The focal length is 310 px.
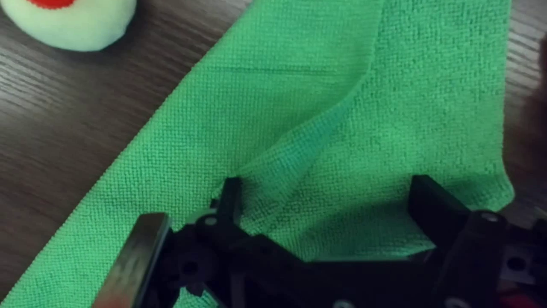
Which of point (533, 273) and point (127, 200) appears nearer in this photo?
point (533, 273)

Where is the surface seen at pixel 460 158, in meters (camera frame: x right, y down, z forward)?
(0.091, 0.002, 0.153)

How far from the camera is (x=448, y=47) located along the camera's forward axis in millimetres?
150

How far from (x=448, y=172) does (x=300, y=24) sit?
103 mm

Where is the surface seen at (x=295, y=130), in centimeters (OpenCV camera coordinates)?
(1.0, -1.2, 14.8)

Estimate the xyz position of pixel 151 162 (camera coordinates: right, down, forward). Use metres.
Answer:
(-0.062, 0.004, 0.158)

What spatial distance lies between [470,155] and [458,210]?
4.2cm

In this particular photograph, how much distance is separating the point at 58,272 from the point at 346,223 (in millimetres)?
151

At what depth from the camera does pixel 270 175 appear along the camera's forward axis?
0.497 feet

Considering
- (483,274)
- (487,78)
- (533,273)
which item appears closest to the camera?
(483,274)

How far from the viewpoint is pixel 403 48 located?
0.494 ft

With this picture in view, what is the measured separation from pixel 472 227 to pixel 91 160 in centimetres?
17.7

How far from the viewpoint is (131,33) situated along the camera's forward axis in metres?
0.158

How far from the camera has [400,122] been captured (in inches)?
6.01

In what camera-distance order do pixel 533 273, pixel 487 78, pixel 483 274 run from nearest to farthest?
pixel 483 274 < pixel 533 273 < pixel 487 78

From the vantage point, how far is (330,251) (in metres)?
0.159

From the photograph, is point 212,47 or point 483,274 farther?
point 212,47

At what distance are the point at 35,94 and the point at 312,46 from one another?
14.1cm

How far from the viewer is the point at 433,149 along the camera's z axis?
6.04 inches

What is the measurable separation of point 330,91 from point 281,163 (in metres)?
0.043

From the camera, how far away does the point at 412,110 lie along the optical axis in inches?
6.01

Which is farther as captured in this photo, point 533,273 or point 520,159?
point 520,159

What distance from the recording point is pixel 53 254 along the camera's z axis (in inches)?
6.42
